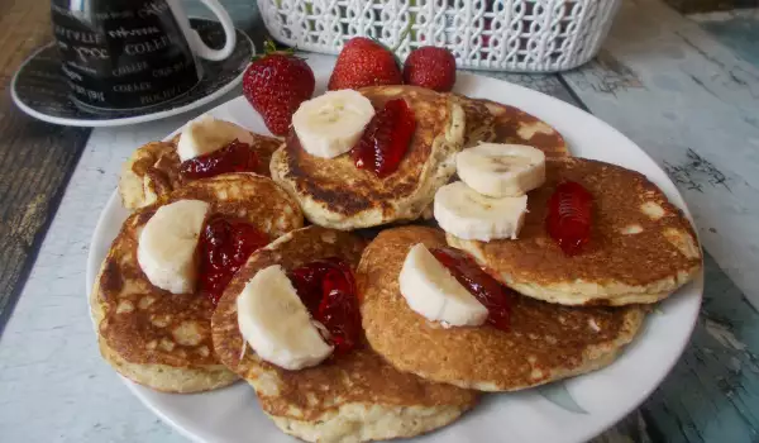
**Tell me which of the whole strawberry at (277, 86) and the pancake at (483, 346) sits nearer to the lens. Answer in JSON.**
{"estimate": "pancake"}

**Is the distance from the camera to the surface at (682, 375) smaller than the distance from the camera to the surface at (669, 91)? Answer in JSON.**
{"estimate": true}

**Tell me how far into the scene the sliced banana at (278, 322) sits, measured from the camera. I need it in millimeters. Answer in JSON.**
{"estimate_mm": 316}

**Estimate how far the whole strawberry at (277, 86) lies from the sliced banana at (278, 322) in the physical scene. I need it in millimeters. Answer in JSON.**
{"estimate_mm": 145}

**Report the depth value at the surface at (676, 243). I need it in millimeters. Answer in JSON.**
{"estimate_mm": 343}

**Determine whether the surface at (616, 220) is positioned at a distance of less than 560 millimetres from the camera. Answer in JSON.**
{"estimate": true}

